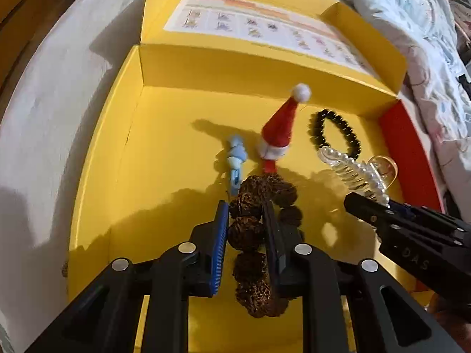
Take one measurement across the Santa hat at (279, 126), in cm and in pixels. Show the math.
Physical size ≈ 2.1 cm
Edge pixels: (268, 121), (291, 131)
Apparent size = sqrt((291 - 268)^2 + (131 - 121)^2) = 25 px
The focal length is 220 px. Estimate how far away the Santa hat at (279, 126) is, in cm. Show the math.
Distance = focal length * physical size / apparent size = 220 * 2.1 / 25 = 18.5 cm
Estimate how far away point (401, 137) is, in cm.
23.4
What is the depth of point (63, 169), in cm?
14.2
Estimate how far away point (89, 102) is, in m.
0.17
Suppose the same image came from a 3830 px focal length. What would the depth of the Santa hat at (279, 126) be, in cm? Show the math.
Distance = focal length * physical size / apparent size = 3830 * 2.1 / 25 = 321.7 cm
